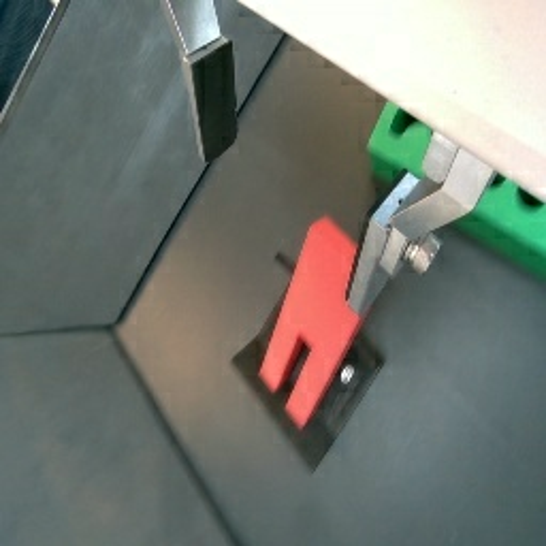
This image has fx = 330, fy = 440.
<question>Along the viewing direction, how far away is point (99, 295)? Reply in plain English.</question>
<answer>That's 18.0 in.</answer>
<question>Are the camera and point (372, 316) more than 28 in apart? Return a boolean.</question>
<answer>false</answer>
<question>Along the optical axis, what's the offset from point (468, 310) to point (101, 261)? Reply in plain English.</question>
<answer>Looks like 5.0 in.</answer>
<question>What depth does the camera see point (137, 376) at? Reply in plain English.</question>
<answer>Somewhere near 17.7 in.</answer>
